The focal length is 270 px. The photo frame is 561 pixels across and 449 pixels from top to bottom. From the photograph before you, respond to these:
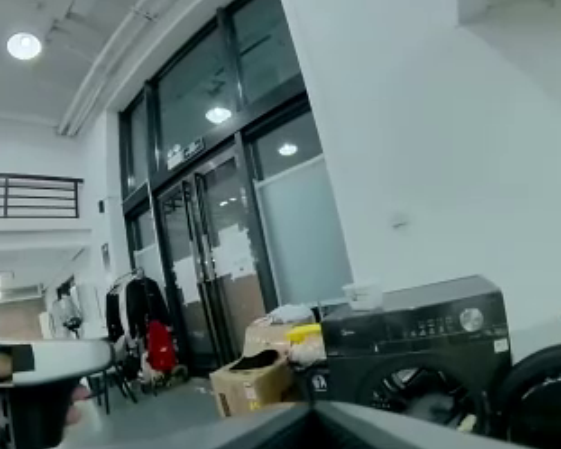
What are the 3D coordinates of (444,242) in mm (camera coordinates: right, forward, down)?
(942, 1399, 82)

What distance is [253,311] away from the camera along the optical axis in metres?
2.60

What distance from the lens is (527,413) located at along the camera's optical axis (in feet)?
1.35

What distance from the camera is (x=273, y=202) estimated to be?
2549mm

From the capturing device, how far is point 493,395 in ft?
1.77

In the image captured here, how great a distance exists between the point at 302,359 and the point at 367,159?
1.32 m

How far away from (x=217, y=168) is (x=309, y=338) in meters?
2.14

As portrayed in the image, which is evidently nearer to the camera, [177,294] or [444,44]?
[444,44]

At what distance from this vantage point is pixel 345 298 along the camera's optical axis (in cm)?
206.4

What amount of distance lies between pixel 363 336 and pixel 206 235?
2.49m

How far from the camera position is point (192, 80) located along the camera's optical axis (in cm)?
352.6

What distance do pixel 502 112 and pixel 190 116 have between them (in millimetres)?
3354

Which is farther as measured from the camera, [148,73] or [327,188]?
[148,73]

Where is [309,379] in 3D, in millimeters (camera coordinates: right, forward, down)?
(161, 1456, 929)

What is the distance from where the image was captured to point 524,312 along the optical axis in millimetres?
1099

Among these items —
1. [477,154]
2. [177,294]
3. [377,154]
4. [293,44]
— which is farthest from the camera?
[177,294]

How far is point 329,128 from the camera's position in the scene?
1.87 meters

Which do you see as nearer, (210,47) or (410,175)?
(410,175)

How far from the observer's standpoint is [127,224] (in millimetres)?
4085

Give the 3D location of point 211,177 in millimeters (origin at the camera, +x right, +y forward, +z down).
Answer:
(-764, 3048, -529)

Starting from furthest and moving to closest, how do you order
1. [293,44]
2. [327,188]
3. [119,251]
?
[119,251] > [293,44] > [327,188]

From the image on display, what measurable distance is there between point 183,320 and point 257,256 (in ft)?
5.10

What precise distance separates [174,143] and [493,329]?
3.91 metres
